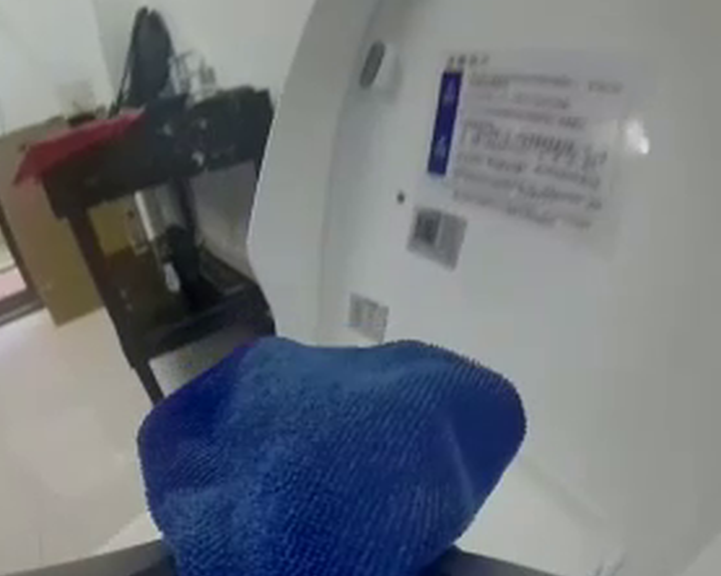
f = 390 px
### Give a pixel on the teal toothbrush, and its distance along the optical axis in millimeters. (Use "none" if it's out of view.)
none

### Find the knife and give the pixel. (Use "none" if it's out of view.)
none

